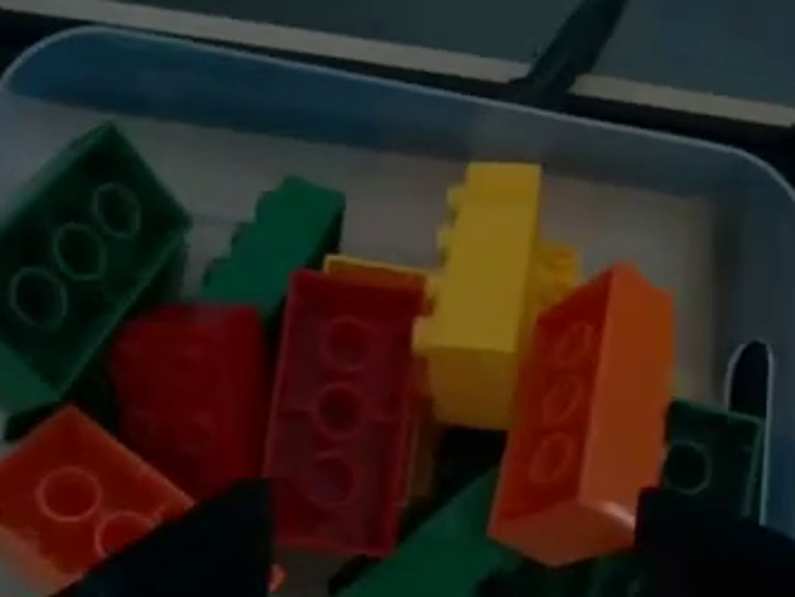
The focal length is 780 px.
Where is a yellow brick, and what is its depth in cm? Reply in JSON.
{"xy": [488, 242], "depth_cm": 18.8}
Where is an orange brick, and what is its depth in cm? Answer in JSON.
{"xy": [593, 376], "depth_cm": 16.5}
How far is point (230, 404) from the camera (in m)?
0.17
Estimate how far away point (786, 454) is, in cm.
18.0
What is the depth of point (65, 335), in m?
0.16
